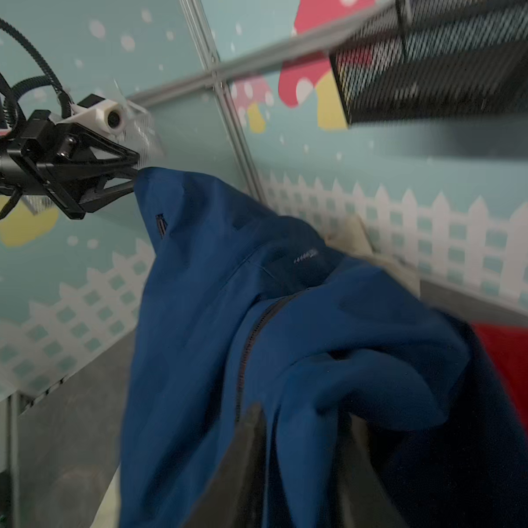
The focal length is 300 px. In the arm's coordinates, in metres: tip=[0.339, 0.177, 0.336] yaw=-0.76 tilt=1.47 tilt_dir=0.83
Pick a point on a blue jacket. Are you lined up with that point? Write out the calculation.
Blue jacket: pixel (242, 259)
Spot straight below the gripper: (298, 424)
Offset right in the picture ≈ -0.058 m
Offset up in the picture ≈ 0.163 m
Picture right, in the arm's axes = (cos(yaw), sin(yaw)) = (cos(-0.76), sin(-0.76)) = (0.725, -0.689)
Picture up, in the arm's axes = (-sin(yaw), cos(yaw)) = (0.689, 0.725)
Move = offset right · picture right + offset up · picture up = -0.058 · (0.725, -0.689) + 0.163 · (0.689, 0.725) = (0.070, 0.158) m
Target = tip + move = (0.339, 0.177) + (0.070, 0.158) = (0.409, 0.335) m
Distance to move = √(0.070² + 0.158²) = 0.173 m
Lined up (within 0.02 m)? 0.173 ≥ 0.02, so no
